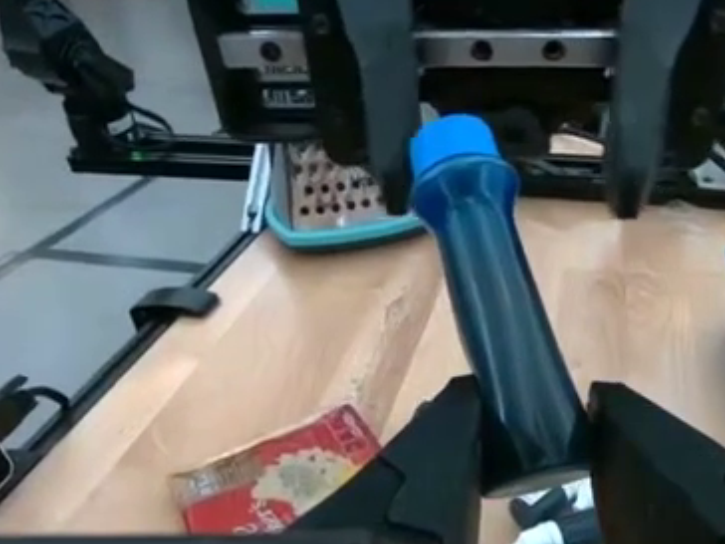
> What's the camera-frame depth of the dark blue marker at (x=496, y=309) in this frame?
About 9.5 cm
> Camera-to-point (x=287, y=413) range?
About 39.8 cm
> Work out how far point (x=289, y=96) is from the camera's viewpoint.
About 20.0 cm
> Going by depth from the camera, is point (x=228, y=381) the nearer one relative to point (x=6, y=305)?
Yes
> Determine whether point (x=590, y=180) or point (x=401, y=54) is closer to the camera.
Point (x=401, y=54)
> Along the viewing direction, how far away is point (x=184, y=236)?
About 261.0 cm
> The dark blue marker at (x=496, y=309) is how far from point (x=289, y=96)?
About 12.7 cm
